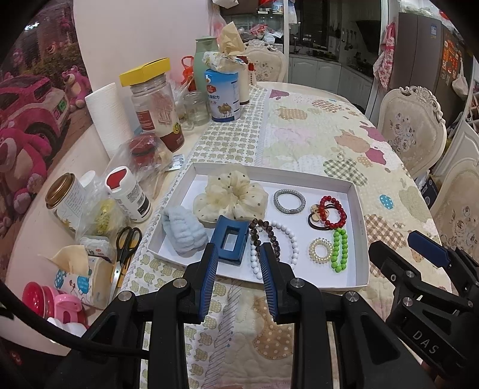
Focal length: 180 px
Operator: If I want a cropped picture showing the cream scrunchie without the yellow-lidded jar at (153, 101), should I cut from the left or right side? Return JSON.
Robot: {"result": "left"}
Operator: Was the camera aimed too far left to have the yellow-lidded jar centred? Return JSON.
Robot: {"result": "no"}
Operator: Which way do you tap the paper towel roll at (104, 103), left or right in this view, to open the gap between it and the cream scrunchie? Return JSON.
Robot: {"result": "left"}
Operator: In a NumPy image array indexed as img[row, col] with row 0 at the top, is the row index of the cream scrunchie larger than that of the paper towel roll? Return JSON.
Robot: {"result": "yes"}
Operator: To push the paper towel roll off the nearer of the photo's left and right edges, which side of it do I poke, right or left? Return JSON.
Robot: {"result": "right"}
